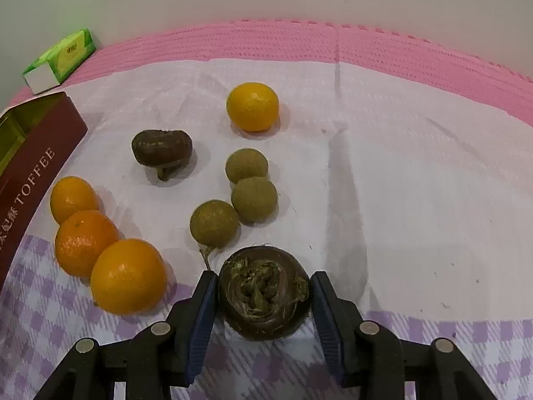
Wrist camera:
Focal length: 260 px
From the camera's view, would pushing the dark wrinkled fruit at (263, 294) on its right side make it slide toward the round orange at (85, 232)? Yes
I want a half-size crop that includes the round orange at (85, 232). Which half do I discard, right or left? Right
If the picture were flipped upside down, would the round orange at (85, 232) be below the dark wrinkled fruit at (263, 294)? Yes
